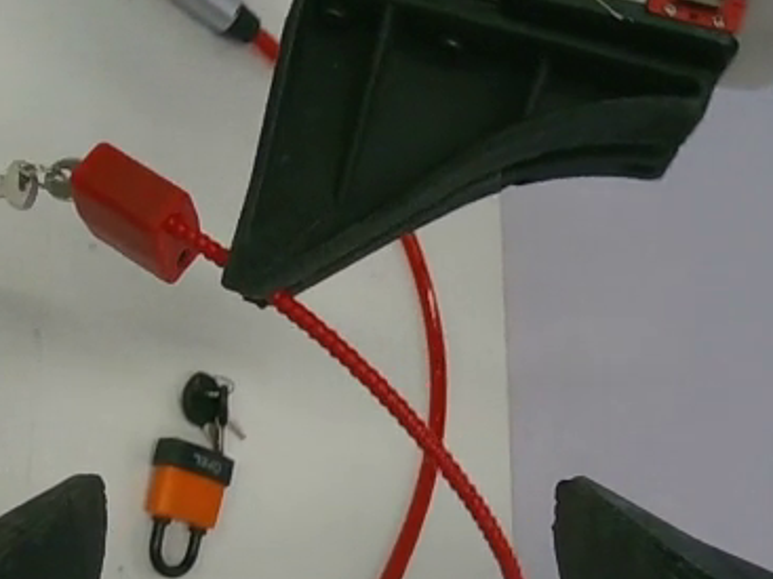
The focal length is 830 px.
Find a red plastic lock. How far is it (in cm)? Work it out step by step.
Location: (125, 203)
Edge pixels: (73, 171), (188, 245)
Size in the image = sqrt((188 - 73)^2 + (245 - 171)^2) = 137 px
Physical size: about 3.6 cm
Depth = focal length * physical size / size in the image = 830 * 3.6 / 137 = 21.8 cm
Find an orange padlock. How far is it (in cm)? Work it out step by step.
Location: (190, 472)
Edge pixels: (160, 573), (198, 445)
Size in the image = sqrt((198 - 160)^2 + (573 - 445)^2) = 134 px
Physical size: about 7.1 cm
Depth = focal length * physical size / size in the image = 830 * 7.1 / 134 = 44.0 cm
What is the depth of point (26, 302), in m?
0.41
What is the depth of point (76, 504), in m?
0.13
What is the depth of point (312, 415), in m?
0.56
